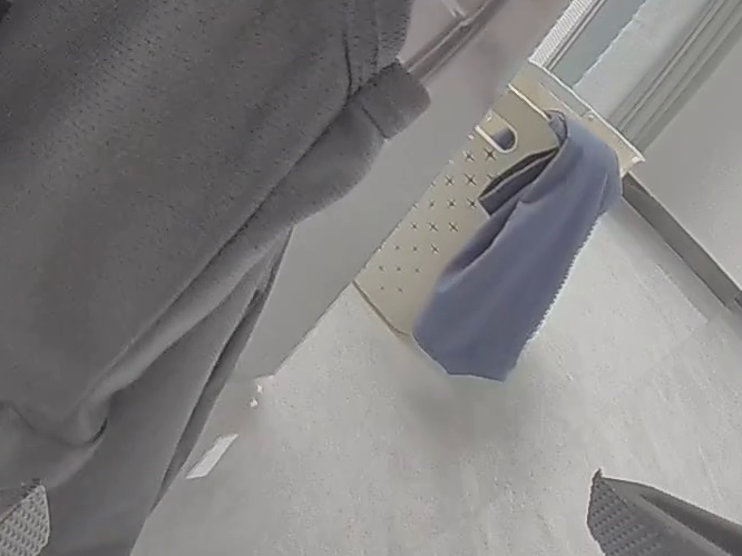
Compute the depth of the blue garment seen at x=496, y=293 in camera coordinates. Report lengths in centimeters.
60.6
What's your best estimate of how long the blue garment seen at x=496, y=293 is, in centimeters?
30.7
